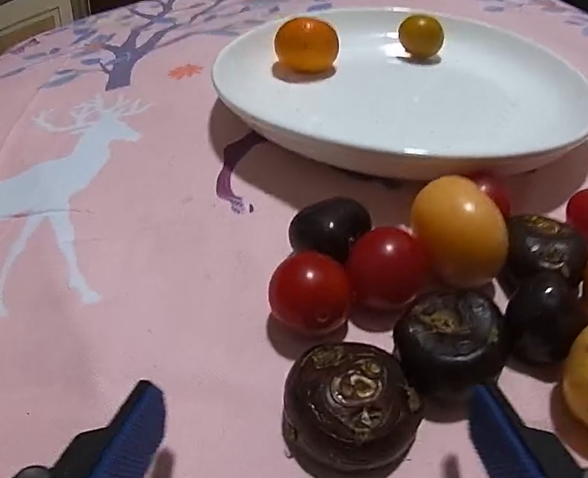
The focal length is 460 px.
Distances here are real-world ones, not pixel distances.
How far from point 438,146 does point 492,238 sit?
103mm

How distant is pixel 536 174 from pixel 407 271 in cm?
13.3

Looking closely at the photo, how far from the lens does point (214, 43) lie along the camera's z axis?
433 mm

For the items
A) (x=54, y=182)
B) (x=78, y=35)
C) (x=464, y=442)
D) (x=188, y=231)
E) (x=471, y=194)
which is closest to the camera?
(x=464, y=442)

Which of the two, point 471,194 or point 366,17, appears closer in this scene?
point 471,194

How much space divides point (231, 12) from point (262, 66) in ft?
0.889

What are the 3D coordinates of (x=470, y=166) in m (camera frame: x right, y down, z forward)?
(0.078, -0.033, 0.191)

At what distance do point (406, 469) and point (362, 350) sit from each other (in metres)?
0.041

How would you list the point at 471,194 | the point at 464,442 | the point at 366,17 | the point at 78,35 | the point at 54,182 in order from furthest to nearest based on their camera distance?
the point at 78,35 > the point at 366,17 > the point at 54,182 > the point at 471,194 > the point at 464,442

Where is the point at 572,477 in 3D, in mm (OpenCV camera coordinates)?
(53, 45, 67)

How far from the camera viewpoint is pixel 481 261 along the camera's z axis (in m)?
0.159

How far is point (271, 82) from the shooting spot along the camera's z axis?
12.36 inches

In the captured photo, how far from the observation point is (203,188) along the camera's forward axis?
0.243 meters

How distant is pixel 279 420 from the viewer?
141 mm

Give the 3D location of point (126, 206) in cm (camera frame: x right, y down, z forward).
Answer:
(-9.1, -1.8, 23.4)

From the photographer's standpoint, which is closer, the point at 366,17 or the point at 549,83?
the point at 549,83

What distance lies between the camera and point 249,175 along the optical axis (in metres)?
0.248

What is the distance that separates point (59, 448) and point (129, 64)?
382 mm

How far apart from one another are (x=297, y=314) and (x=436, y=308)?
0.048 meters

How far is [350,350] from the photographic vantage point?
5.41 inches

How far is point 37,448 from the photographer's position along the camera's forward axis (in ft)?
0.434

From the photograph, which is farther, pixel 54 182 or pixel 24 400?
pixel 54 182

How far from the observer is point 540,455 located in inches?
2.89
